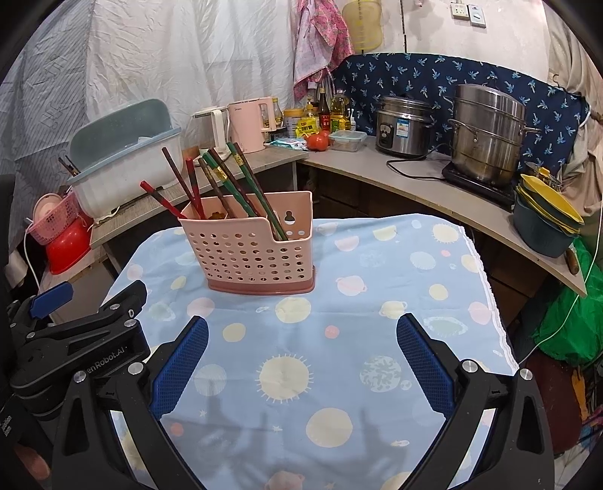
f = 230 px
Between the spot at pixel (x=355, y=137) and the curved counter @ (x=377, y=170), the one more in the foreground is the curved counter @ (x=377, y=170).
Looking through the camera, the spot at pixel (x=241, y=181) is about 28.2 inches away.
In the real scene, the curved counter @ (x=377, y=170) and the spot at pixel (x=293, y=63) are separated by 32.6 inches, point to point.
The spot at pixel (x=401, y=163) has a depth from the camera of 31.7 inches.
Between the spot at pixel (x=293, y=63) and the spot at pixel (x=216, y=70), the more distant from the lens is the spot at pixel (x=293, y=63).
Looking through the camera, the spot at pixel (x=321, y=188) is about 40.1 inches away.
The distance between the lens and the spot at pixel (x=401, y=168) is 29.9 inches.
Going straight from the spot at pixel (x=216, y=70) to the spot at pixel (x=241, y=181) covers 24.1 inches.
